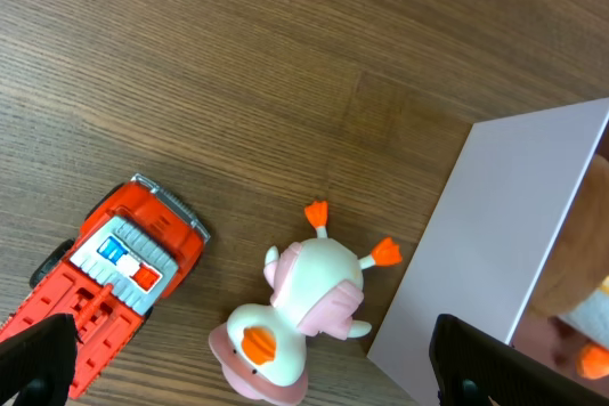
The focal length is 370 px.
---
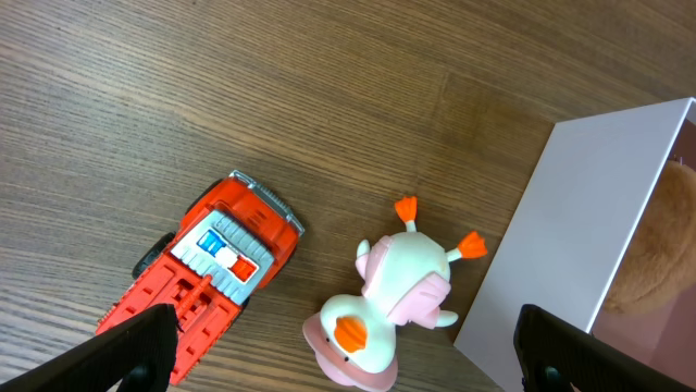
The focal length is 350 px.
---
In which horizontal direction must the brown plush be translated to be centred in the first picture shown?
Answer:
Left
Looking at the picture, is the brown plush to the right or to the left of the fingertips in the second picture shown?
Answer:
Right
